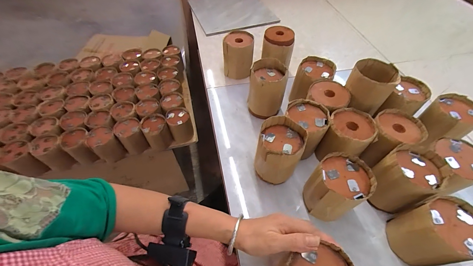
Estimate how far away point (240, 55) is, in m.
0.59
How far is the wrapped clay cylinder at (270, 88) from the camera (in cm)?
52.5
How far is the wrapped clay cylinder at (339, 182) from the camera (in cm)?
38.7
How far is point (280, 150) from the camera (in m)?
0.39
